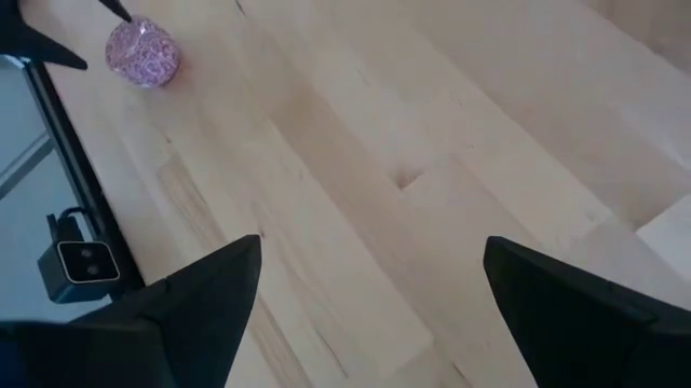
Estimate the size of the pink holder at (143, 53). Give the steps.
True size ≈ 5.9 cm
Edge pixels: (127, 79), (159, 26)
Apparent size = √((159 - 127)² + (79 - 26)²) = 62 px
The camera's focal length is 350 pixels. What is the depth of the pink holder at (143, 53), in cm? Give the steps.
Depth = focal length · true size / apparent size = 350 · 5.9 / 62 = 33.3 cm
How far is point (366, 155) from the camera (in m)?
0.281
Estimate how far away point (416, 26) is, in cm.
28.9
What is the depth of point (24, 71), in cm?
43.9
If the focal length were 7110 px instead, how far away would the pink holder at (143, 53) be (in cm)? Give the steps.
Depth = focal length · true size / apparent size = 7110 · 5.9 / 62 = 676.6 cm
